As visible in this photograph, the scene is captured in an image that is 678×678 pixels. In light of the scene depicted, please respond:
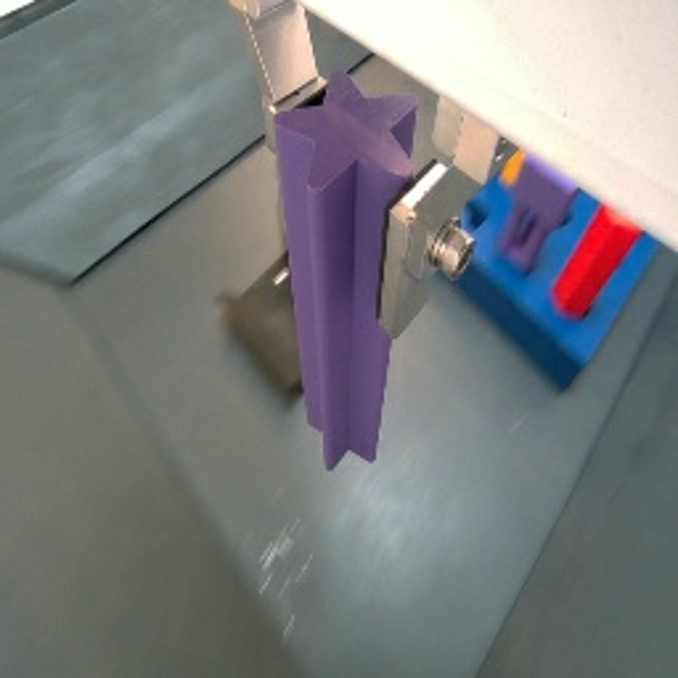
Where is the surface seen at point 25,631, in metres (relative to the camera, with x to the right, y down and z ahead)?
(-0.190, 0.136, 0.254)

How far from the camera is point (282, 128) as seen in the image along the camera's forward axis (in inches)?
4.82

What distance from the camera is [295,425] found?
435mm

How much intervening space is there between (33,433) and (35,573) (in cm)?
10.4

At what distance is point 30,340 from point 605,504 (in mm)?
565

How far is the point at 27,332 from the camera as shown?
417mm

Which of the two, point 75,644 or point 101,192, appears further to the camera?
point 101,192

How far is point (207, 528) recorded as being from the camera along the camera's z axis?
0.378 meters

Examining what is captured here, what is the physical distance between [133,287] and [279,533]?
0.291m

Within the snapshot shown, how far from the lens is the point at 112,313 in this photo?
19.20 inches

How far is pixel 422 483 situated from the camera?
41.0 centimetres

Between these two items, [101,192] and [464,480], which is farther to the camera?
[101,192]

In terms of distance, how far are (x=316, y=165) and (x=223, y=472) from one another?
34.5cm

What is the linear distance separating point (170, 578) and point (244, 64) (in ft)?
1.678

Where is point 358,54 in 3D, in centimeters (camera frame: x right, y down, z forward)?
(4.6, -35.6, 68.5)

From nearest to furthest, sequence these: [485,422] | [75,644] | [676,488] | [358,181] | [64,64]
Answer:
[358,181]
[75,644]
[676,488]
[485,422]
[64,64]

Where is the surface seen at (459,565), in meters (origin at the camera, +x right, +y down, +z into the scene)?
(0.118, 0.157, 0.380)

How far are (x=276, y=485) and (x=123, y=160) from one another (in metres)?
0.367

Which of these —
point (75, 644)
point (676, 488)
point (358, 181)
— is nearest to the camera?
point (358, 181)

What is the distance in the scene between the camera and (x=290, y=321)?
1.565ft

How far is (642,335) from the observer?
48.1cm

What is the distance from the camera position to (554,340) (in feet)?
1.396

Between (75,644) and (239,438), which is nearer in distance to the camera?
(75,644)
